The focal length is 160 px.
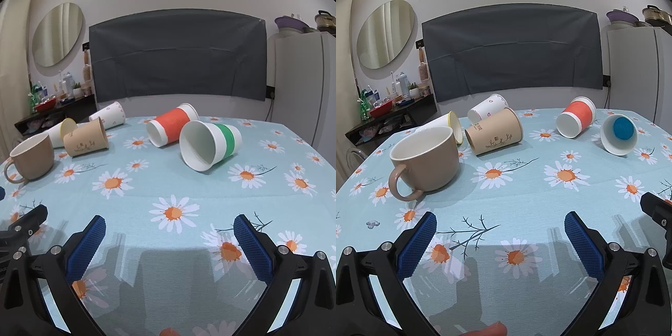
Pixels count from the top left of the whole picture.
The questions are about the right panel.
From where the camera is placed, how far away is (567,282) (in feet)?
0.328

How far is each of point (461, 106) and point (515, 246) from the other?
39.74 inches

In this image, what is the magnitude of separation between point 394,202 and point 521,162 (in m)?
0.210

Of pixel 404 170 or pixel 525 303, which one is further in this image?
pixel 404 170

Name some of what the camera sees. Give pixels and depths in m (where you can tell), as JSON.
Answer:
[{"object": "white fridge", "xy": [649, 75]}, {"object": "dark shelf", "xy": [391, 119], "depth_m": 0.755}, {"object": "daisy tablecloth", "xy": [525, 206], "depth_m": 0.177}, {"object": "beige ceramic mug", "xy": [428, 161], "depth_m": 0.172}]

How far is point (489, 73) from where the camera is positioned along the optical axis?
849 mm

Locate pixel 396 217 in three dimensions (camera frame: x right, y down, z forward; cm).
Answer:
(-14.7, 6.7, 17.4)

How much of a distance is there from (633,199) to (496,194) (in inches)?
7.35

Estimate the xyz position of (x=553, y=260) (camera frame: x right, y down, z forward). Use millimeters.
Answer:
(45, 82, 120)

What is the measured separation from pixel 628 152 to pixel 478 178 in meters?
0.284

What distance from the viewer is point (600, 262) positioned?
0.183ft

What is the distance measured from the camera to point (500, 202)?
0.186 meters

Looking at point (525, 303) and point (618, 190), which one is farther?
point (618, 190)

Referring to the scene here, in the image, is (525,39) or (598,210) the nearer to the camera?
(598,210)

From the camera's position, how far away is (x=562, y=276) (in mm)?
106

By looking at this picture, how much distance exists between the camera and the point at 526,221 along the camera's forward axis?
6.28 inches

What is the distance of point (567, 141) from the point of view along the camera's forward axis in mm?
293

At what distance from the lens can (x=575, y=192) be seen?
18.4cm
